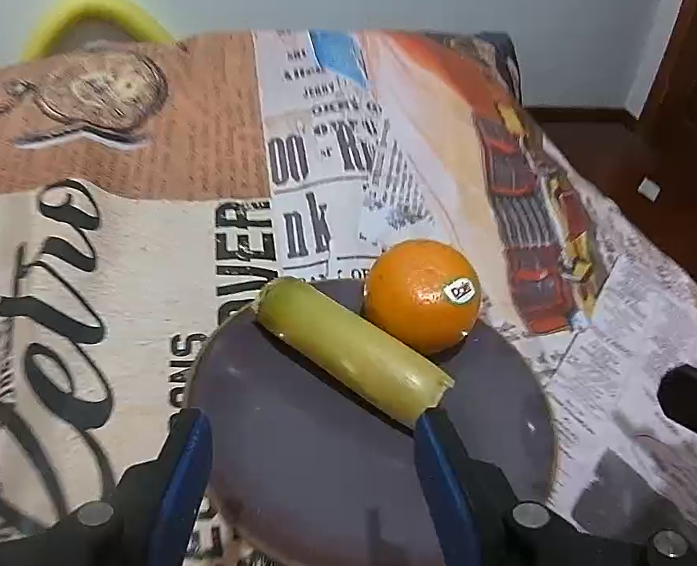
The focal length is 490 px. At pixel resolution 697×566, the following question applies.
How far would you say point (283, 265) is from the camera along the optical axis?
32.8 cm

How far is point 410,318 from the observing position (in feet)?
0.838

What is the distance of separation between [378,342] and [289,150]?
216mm

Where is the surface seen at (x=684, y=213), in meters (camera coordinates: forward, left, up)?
(1.545, -1.283, 0.271)

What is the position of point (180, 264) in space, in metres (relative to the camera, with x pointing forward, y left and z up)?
(0.312, 0.110, 0.013)

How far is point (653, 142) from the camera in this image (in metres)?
1.803

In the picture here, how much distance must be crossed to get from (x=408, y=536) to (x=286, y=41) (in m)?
0.483

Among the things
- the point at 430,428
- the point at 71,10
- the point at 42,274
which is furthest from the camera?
the point at 71,10

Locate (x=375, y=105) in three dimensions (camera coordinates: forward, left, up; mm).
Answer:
(433, -26, 164)

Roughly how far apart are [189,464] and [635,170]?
202.6 cm

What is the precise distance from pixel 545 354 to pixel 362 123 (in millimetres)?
248

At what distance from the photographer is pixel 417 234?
35.1 cm

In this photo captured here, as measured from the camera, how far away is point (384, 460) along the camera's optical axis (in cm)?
23.4

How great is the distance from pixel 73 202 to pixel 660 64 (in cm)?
219.7

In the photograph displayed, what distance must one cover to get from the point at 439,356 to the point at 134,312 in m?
0.185

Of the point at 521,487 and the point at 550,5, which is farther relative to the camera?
the point at 550,5

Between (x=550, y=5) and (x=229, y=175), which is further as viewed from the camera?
(x=550, y=5)

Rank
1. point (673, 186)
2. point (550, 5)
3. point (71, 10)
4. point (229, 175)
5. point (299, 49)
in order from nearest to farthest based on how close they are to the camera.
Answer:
point (229, 175)
point (299, 49)
point (71, 10)
point (550, 5)
point (673, 186)

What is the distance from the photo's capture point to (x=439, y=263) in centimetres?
26.4

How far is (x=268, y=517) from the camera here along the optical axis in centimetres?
19.0

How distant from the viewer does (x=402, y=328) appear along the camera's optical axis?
0.257 metres

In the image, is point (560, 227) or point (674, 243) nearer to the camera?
point (560, 227)

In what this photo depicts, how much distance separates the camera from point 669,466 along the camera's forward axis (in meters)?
0.244
